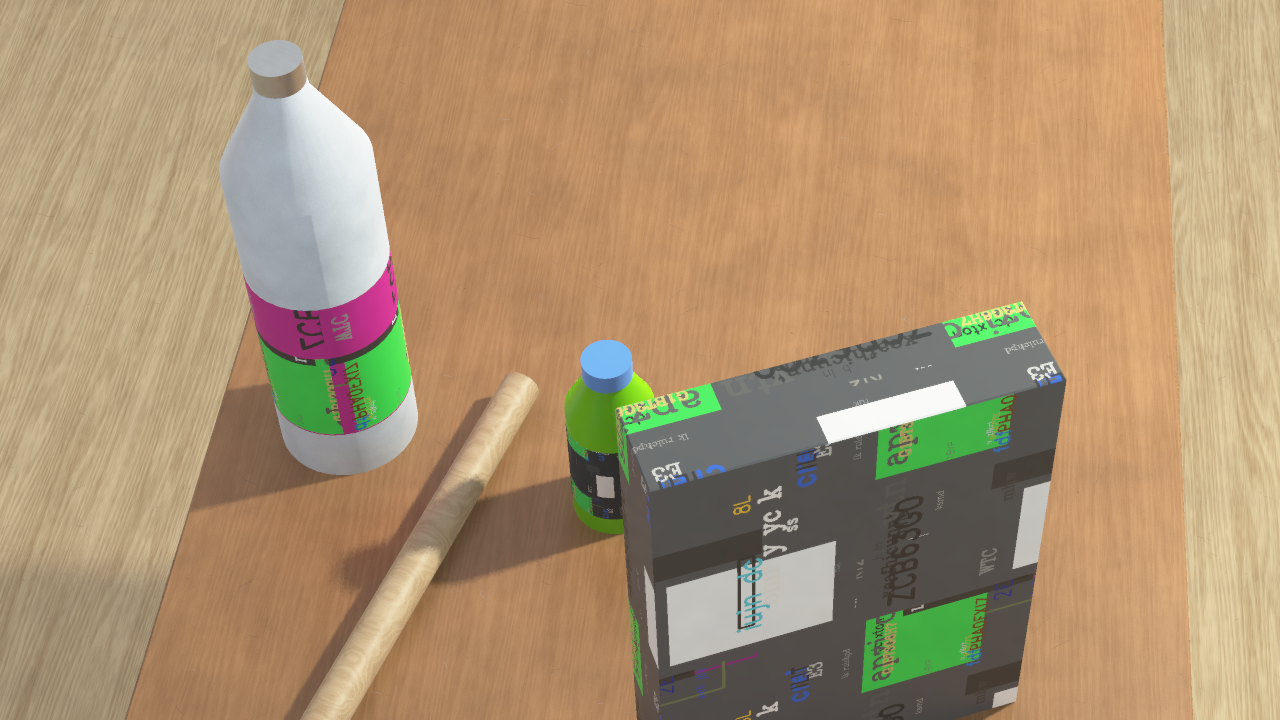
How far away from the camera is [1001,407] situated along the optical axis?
1.12 meters

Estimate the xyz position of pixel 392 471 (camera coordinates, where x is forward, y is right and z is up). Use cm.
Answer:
(146.6, -15.7, -7.1)

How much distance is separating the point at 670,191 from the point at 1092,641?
17.88 inches

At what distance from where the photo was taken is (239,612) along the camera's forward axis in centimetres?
139.9

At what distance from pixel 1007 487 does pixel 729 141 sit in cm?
54.0

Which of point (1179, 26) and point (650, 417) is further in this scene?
point (1179, 26)

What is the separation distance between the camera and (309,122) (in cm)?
127.6

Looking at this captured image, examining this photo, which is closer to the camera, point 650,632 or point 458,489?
point 650,632

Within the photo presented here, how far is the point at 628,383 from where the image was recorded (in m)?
1.35

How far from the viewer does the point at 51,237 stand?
2945 mm

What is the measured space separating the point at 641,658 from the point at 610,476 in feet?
0.54

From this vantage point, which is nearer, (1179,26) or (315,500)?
(315,500)

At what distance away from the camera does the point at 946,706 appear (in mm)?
1317

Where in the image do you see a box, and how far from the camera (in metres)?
(843,528), 1.156 metres

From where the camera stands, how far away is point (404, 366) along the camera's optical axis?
4.721 ft

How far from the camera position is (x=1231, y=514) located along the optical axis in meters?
2.59

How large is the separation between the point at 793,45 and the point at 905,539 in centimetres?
62.6

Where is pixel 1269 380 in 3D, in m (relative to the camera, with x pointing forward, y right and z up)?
(2.718, 0.738, -0.024)
